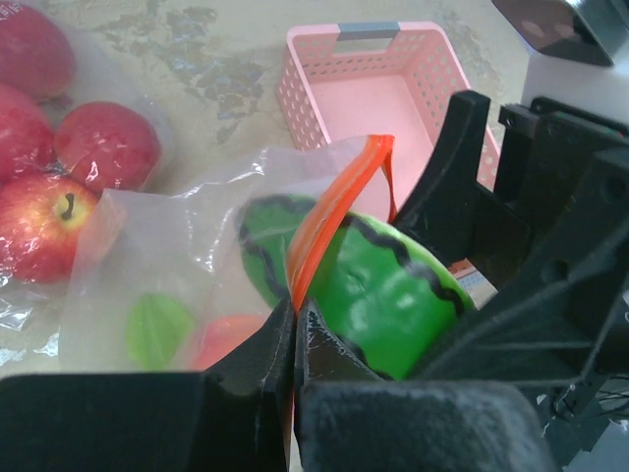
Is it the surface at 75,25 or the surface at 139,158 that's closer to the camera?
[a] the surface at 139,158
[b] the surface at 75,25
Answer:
a
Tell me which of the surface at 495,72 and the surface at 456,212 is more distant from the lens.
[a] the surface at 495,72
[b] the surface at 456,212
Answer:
a
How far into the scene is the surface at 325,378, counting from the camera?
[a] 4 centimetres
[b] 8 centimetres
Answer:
b
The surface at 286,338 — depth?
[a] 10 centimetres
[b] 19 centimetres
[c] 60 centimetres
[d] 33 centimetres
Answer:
a
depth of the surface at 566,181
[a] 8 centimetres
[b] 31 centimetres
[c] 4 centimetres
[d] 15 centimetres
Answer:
d
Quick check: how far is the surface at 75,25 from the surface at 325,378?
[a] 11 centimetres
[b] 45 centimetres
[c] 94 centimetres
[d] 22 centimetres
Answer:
b
